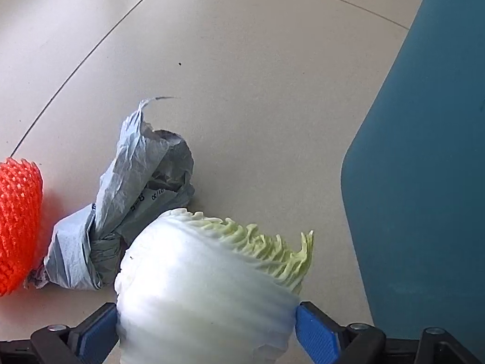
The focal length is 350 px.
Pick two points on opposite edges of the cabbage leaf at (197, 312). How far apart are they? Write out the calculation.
Actual span ≈ 6.8 cm
Endpoints: (117, 298), (294, 329)
Apparent span = √((294 − 117)² + (329 − 298)²) = 180 px
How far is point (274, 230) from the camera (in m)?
0.232
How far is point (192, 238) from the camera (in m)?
0.124
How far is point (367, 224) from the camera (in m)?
0.203
